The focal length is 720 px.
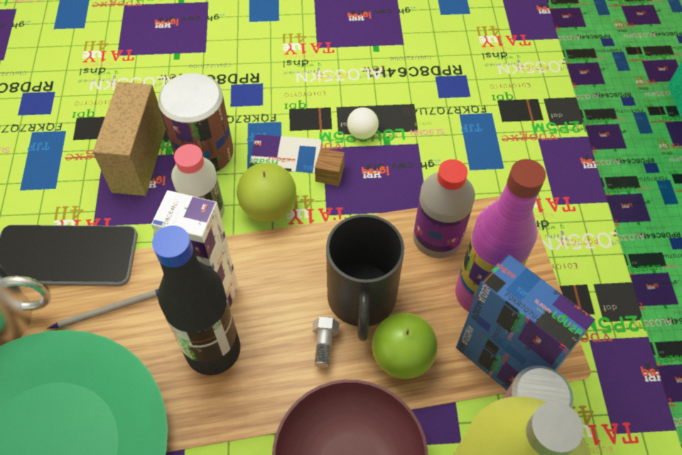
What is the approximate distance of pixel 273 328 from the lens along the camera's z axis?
78.9cm

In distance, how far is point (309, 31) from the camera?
1029mm

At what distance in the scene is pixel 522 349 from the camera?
2.191 feet

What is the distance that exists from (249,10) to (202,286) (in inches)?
22.14

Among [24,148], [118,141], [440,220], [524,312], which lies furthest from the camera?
[24,148]

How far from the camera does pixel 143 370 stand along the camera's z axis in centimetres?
74.2

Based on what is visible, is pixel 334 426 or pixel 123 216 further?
pixel 123 216

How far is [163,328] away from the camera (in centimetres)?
78.8

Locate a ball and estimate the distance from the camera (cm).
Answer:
(362, 123), 89.6 cm

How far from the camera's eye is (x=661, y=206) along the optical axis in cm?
195.6

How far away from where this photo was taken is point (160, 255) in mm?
572

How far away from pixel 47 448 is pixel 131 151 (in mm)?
327

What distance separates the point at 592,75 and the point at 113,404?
6.207 ft

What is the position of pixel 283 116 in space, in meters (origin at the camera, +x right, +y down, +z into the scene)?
(-0.075, -0.146, 0.947)

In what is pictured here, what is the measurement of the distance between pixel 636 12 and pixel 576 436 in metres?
2.257

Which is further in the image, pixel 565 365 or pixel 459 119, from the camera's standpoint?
pixel 459 119

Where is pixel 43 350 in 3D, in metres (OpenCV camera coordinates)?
(-0.314, 0.129, 0.758)

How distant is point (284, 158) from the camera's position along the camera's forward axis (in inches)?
35.82
